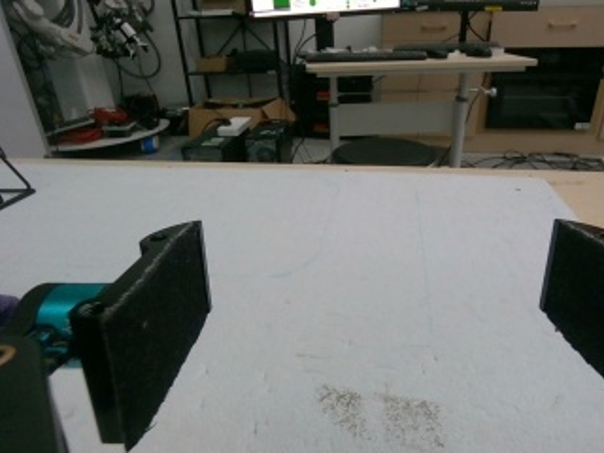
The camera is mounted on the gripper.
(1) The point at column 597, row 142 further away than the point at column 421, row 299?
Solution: yes
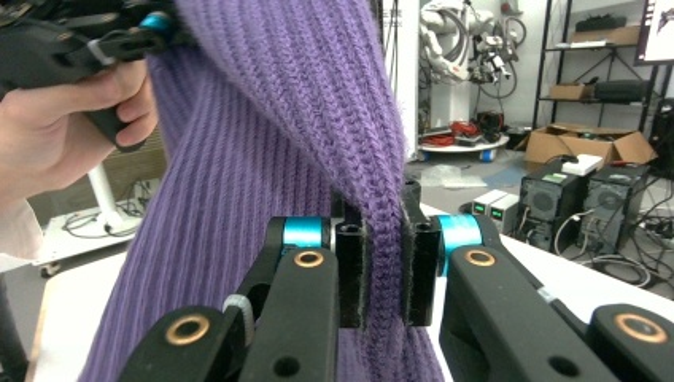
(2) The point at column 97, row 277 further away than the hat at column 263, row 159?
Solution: yes
